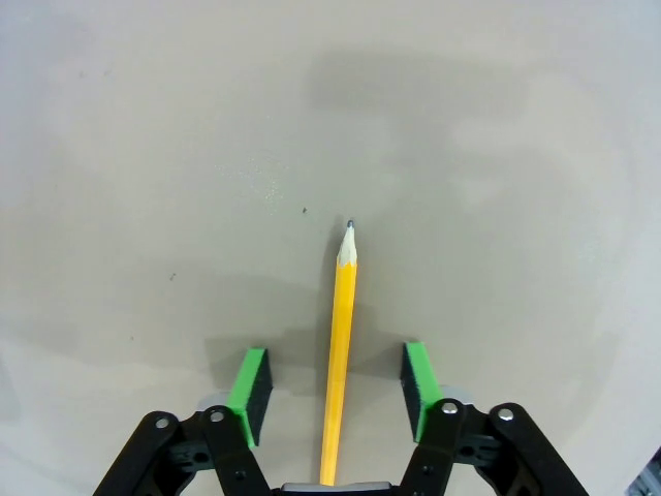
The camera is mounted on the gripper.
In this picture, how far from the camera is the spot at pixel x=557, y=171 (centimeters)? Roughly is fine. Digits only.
13
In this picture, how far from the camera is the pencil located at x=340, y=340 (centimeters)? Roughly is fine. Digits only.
15
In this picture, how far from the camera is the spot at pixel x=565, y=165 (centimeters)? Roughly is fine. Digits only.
13
